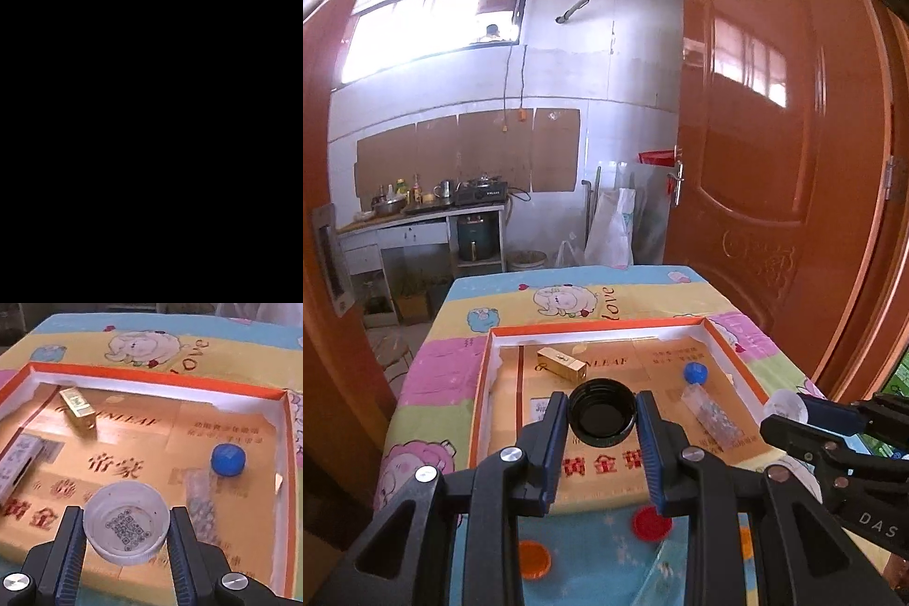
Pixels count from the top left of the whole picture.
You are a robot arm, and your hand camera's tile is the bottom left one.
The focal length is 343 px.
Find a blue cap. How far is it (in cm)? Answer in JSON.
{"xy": [227, 460], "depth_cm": 27.5}
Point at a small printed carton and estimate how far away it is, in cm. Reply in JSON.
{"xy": [11, 473], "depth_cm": 28.1}
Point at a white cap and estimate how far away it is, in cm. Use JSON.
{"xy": [125, 529], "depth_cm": 11.9}
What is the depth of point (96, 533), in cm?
11.6
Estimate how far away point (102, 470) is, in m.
0.294
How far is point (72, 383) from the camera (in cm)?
39.8
